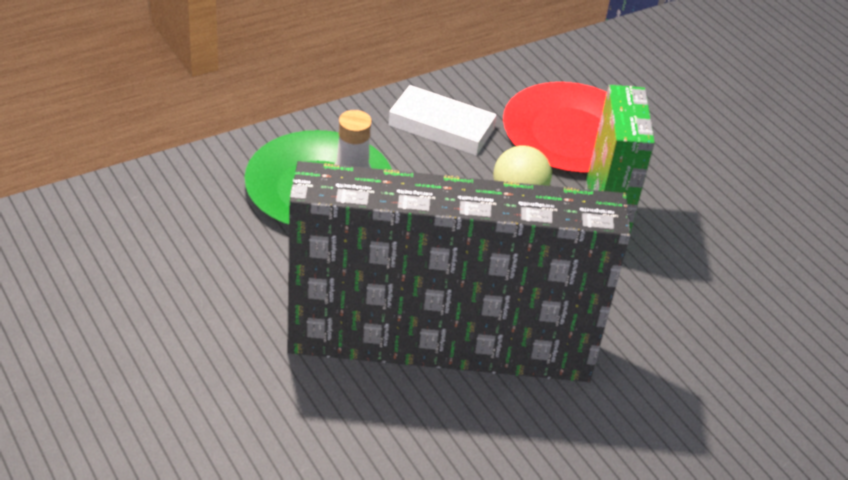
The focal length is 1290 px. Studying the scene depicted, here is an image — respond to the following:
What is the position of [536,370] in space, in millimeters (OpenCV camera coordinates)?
(113, 131, 1294)

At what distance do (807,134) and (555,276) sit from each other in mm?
587

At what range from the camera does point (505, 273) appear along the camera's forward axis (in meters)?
1.201

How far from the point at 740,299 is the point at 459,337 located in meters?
0.343

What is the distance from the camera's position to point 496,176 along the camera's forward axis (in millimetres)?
1462

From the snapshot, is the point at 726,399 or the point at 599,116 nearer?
the point at 726,399

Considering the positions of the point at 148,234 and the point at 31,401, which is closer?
the point at 31,401

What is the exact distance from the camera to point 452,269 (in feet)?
3.942

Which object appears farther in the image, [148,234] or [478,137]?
[478,137]

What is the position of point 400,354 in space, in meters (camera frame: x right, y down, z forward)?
(-0.024, 0.115, 1.288)

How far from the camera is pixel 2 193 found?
9.053ft

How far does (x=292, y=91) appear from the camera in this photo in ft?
10.163

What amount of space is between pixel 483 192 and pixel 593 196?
4.05 inches

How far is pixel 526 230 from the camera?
45.74 inches

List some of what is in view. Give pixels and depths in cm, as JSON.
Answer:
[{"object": "plate", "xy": [557, 122], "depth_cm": 159.8}, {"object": "ball", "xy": [523, 167], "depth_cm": 144.3}]

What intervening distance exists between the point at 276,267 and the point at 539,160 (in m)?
0.320

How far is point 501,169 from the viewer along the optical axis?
1.455 m

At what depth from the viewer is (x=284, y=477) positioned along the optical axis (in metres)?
1.190
